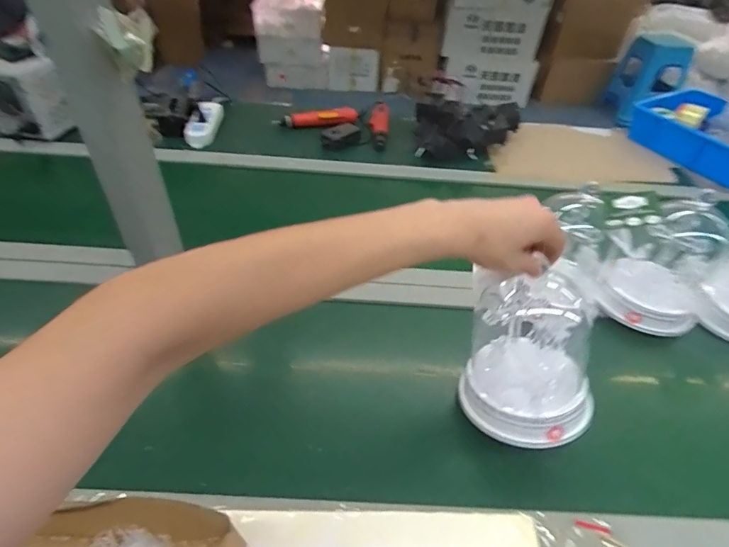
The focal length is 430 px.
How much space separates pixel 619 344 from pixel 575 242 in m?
0.227

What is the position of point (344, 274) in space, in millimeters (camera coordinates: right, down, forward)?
(-14, 1, 305)

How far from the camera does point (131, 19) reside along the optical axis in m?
0.466

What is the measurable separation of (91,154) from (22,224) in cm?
24.7

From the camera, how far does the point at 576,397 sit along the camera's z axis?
1.627ft

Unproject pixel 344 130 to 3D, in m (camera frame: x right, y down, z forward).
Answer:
(-0.049, -0.343, 1.030)

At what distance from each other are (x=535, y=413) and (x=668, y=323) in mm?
353

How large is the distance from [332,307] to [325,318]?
0.85 inches

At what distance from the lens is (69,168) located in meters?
0.932

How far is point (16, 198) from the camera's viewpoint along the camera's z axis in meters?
0.975

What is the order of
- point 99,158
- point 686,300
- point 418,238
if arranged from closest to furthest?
point 418,238, point 686,300, point 99,158

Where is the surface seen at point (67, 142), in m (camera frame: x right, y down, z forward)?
(-0.679, -0.301, 0.981)

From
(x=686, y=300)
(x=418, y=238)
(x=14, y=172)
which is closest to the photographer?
(x=418, y=238)

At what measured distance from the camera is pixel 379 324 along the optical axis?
71.7cm

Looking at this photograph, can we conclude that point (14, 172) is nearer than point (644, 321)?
No

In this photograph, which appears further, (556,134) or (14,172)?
(556,134)

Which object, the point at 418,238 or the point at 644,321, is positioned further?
the point at 644,321

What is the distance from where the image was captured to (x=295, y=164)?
1004 mm

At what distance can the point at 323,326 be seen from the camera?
681 mm

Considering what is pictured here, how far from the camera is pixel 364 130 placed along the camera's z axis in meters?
1.181

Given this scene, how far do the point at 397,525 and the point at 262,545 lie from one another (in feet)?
0.454

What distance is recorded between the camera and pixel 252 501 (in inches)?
18.36

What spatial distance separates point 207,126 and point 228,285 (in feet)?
2.914
